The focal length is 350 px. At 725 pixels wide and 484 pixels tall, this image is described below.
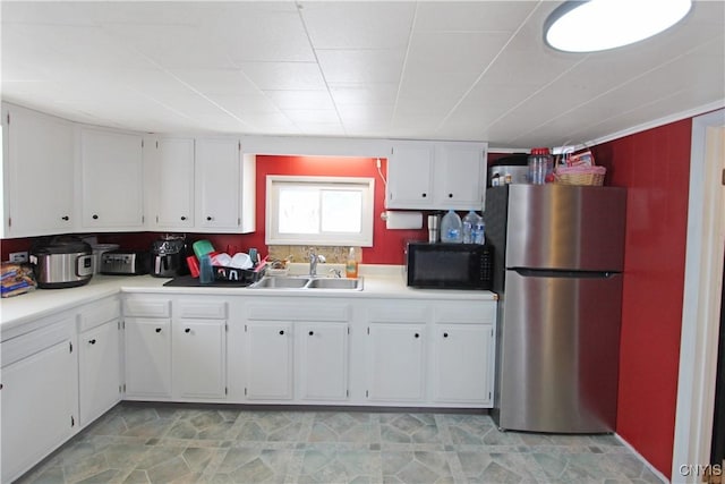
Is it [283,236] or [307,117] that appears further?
[283,236]

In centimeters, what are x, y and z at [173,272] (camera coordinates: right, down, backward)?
(-155, 25, -291)

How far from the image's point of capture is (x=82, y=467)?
198cm

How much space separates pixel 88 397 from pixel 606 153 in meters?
3.86

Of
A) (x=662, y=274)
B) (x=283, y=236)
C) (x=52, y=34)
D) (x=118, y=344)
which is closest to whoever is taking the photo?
(x=52, y=34)

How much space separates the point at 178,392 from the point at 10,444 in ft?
2.98

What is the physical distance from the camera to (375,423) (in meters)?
2.47

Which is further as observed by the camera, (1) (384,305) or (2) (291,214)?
(2) (291,214)

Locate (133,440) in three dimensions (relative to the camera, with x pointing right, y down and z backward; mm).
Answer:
(-1442, 1247, -2225)

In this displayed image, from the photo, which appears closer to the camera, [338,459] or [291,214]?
[338,459]

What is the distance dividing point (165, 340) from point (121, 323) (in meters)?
0.34

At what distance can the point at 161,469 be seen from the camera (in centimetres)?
198

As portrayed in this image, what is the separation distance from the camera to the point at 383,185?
10.4 feet

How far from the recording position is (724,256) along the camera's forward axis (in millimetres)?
1825

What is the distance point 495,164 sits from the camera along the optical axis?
9.46 ft

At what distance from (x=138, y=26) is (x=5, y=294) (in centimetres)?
197

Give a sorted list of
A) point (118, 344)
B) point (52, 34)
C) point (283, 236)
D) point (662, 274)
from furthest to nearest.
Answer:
point (283, 236) > point (118, 344) > point (662, 274) > point (52, 34)

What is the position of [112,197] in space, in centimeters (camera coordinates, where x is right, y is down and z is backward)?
(-192, -34, -271)

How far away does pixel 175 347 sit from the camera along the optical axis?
100 inches

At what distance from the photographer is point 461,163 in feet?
9.29

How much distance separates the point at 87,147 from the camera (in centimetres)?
257

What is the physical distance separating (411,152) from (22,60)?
227 centimetres

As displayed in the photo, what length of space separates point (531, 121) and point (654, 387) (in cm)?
173
